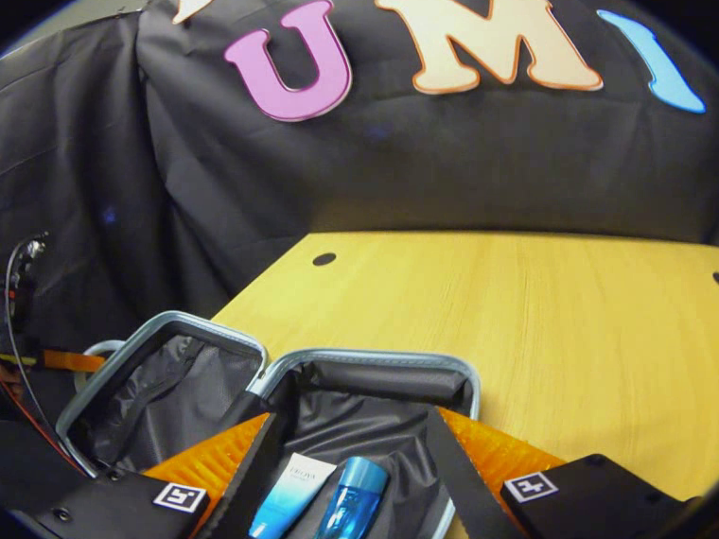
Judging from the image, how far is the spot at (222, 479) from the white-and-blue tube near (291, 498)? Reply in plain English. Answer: I'd say 21.8cm.
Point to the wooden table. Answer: (547, 338)
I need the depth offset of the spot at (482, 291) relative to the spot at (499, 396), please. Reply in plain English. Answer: It's 17.0cm deeper.
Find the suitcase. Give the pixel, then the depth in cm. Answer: (272, 385), 29.2cm
